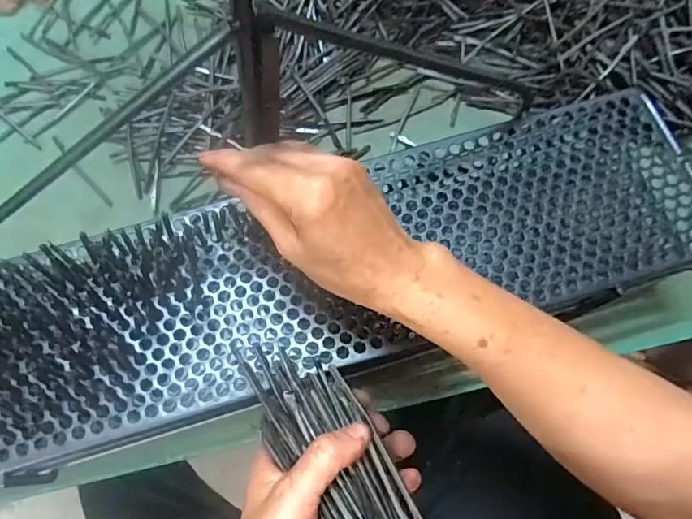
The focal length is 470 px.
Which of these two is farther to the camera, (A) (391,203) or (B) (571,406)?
(A) (391,203)

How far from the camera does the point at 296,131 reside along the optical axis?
46.5cm

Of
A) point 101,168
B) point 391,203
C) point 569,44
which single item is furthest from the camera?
point 569,44

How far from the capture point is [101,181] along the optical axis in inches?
16.86

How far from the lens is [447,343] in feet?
0.890

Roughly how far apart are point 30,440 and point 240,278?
0.168 m

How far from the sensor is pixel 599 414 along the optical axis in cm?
26.4

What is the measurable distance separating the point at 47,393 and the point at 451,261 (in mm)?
263

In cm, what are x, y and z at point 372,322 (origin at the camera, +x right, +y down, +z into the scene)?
(1.5, 4.3, 32.0)

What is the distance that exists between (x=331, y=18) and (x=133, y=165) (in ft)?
0.823

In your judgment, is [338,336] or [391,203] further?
[391,203]

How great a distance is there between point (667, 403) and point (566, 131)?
0.693 ft

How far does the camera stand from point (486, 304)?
0.271 m

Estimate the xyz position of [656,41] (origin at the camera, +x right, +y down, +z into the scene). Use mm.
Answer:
(277, -196, 497)

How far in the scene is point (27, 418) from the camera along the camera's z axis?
0.268 m

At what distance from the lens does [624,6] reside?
20.19 inches

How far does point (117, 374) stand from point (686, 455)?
0.316m

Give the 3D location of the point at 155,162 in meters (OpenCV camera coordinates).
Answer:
(-0.181, -0.089, 0.431)

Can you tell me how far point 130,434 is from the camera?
276 mm

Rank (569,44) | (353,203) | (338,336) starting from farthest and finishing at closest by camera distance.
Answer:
(569,44) → (338,336) → (353,203)

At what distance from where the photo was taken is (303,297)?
0.323 m

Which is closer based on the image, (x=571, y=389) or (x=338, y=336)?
(x=571, y=389)

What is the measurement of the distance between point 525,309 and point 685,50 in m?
0.370
